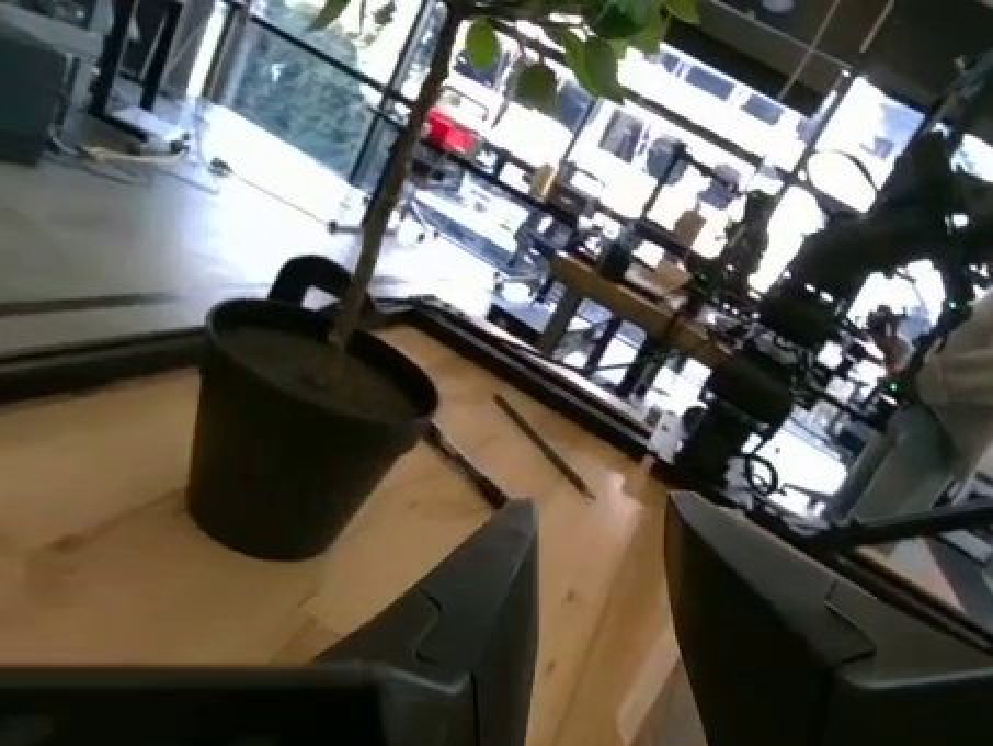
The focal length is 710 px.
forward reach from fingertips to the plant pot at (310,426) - 19.3 cm
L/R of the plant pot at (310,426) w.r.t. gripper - left
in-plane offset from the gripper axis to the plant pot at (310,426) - 10.9 cm to the left, 6.1 cm down
